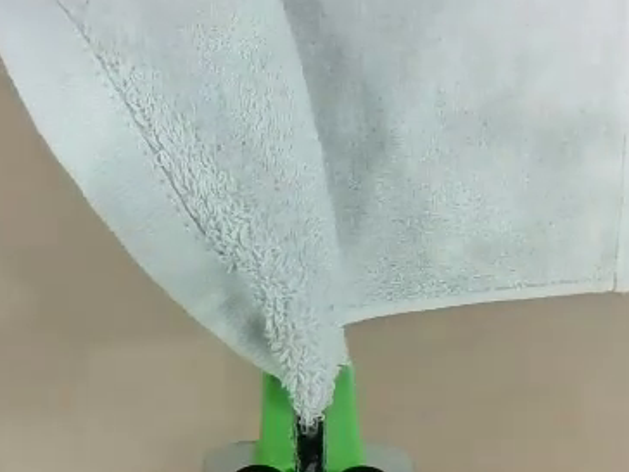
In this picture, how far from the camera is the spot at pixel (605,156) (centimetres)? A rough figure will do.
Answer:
27 cm
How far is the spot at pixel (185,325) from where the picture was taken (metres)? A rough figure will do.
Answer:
0.28 m
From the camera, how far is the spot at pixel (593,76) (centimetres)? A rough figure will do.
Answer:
26 cm
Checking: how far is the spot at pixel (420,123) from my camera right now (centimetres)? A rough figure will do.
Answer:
26 cm
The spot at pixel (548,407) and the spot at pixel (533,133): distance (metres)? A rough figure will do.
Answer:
0.15 m
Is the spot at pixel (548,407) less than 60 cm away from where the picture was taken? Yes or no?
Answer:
yes
